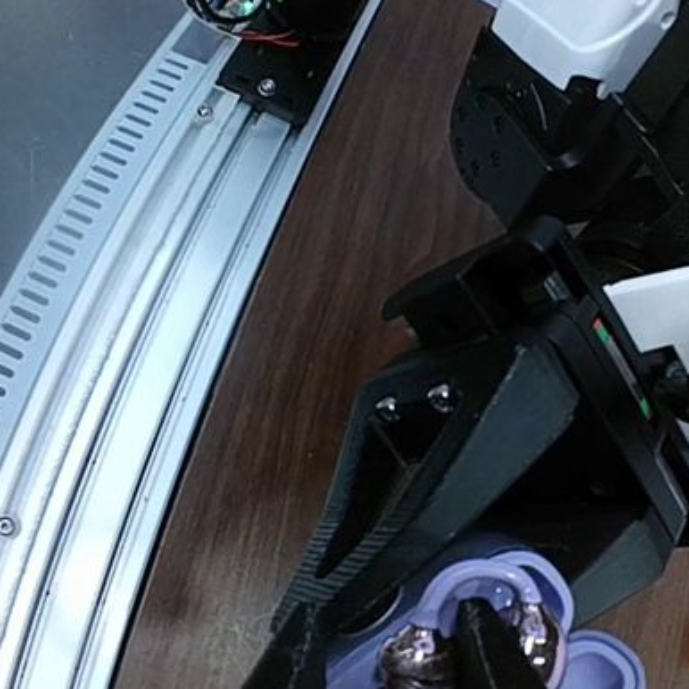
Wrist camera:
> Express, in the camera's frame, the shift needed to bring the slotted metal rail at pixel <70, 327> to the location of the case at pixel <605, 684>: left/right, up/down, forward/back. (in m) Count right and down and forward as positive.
(0.208, 0.056, -0.208)
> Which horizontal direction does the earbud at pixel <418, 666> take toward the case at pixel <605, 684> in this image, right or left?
right
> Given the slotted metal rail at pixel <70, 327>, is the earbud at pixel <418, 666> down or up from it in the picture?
down
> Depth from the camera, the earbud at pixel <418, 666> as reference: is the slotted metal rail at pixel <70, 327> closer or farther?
farther
